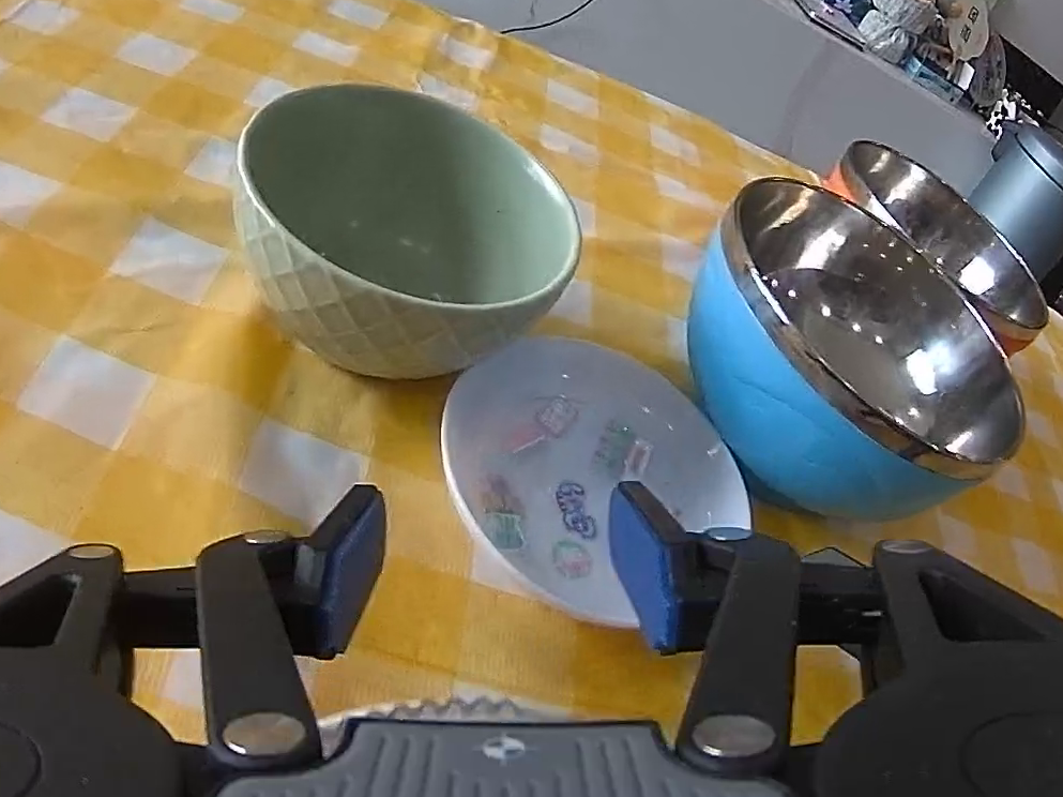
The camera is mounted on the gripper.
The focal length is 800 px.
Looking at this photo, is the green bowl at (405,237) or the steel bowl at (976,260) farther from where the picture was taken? steel bowl
